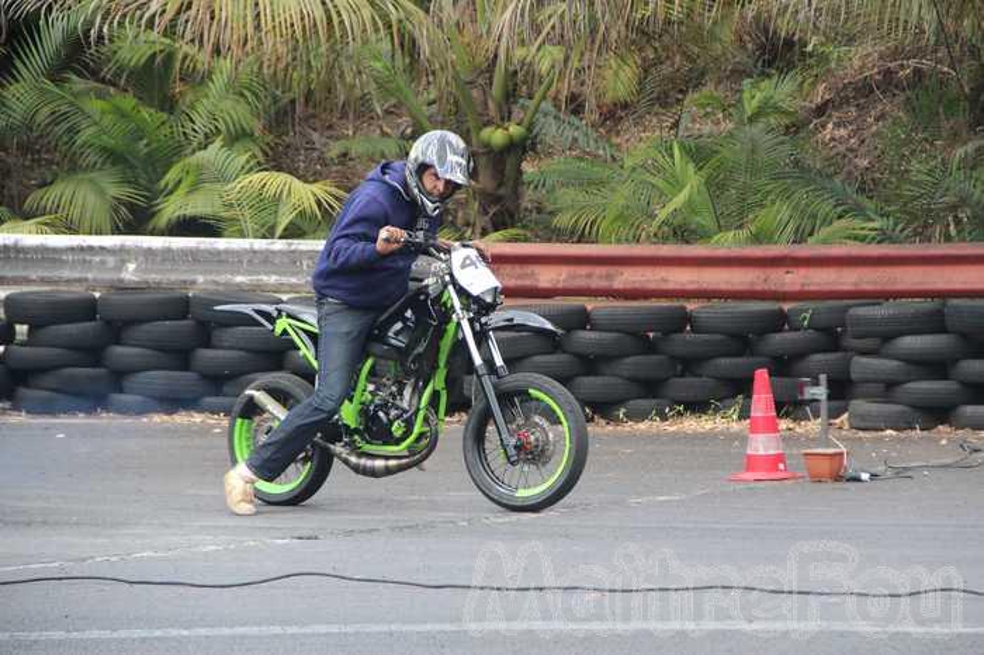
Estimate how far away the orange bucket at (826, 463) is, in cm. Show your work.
Edge pixels: (803, 463), (846, 463)
Physical span: about 22.9 cm
Span in the image = 846 - 803 = 43 px
Focal length: about 3510 px
Depth = focal length * physical span / span in the image = 3510 * 22.9 / 43 = 1869.3 cm
